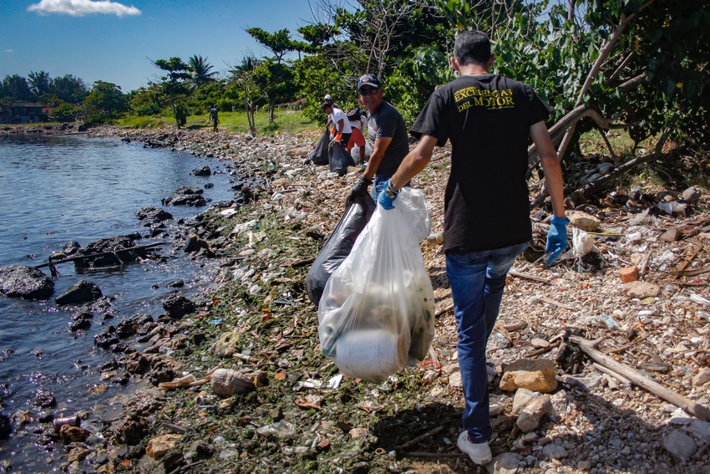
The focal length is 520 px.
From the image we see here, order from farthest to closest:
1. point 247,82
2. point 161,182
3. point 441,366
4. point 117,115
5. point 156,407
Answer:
point 117,115 > point 247,82 > point 161,182 > point 156,407 > point 441,366

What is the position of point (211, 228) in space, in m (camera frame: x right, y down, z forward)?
(-2.78, -0.16, 10.07)

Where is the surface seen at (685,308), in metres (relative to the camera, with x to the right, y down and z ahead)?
(2.06, 0.44, 3.23)

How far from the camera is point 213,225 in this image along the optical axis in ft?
33.7

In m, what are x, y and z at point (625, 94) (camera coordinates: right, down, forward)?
(2.91, -1.53, 5.59)

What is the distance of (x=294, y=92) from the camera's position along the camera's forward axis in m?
31.0

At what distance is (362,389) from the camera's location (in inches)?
136

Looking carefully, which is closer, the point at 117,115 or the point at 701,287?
the point at 701,287

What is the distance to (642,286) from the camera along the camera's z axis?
11.6ft

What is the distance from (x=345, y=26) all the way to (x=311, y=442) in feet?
42.3

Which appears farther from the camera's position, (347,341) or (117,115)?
(117,115)

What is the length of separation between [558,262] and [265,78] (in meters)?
26.4

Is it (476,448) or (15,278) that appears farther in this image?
(15,278)

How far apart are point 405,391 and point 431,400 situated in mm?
231

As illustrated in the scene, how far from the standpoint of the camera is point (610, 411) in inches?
101

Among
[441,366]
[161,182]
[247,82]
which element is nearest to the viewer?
[441,366]

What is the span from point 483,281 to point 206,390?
266cm

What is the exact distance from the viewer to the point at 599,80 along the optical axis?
5004 millimetres

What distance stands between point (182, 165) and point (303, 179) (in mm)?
11754

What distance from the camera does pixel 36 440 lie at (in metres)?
4.09

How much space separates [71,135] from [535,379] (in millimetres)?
61502

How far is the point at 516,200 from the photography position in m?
2.36

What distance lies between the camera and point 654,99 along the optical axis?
5566mm
